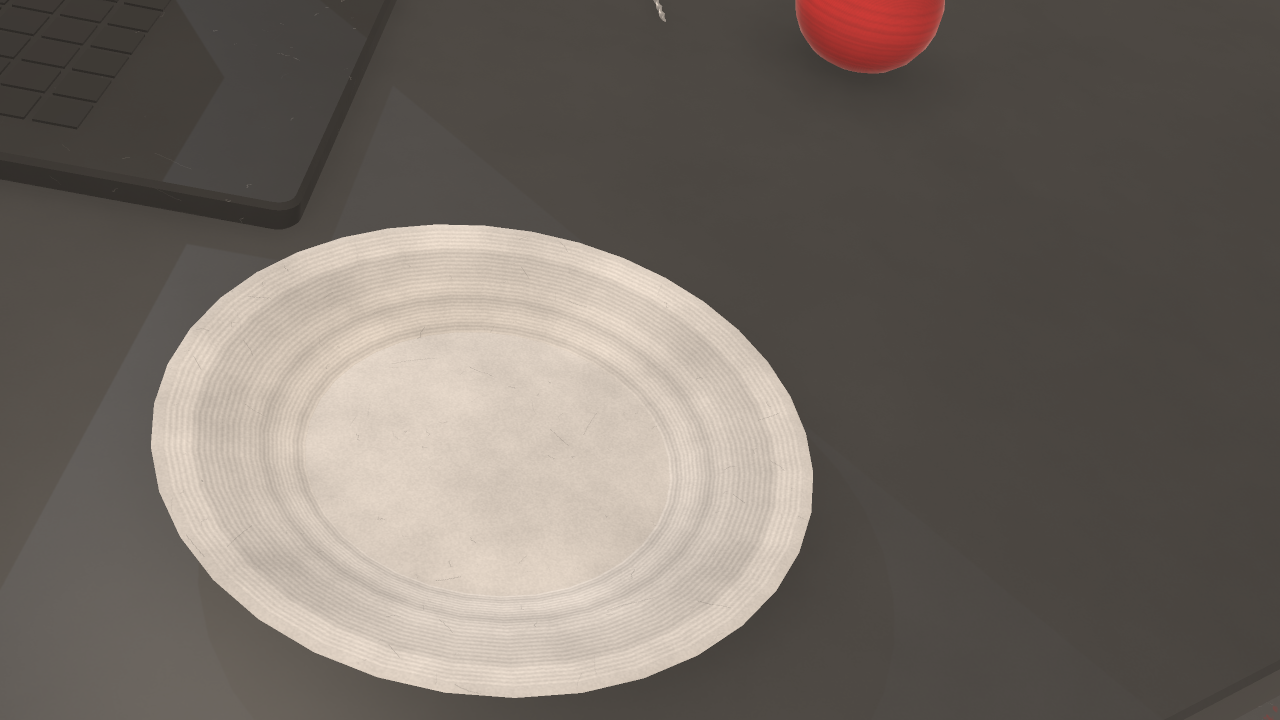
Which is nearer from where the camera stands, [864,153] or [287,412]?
[287,412]

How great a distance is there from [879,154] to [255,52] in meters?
0.27

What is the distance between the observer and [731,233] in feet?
1.75

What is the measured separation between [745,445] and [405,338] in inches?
4.66

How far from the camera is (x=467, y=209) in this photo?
511 millimetres

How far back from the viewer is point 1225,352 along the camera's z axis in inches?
21.02

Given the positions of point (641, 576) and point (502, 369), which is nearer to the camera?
point (641, 576)

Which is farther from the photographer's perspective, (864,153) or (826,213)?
(864,153)

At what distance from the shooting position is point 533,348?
452 millimetres

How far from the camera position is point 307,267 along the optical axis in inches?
17.39

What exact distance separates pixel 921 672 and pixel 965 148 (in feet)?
1.02

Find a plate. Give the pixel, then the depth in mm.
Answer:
(482, 460), 408 mm

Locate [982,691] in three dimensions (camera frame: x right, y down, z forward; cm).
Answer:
(9.8, 9.5, 38.2)

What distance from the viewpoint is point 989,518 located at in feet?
1.43

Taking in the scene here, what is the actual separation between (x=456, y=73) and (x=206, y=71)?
109 millimetres

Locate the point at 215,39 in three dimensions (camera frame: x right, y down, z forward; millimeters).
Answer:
(-174, -132, 546)

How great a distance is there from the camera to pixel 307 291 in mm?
436

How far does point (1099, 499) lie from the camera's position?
17.86 inches
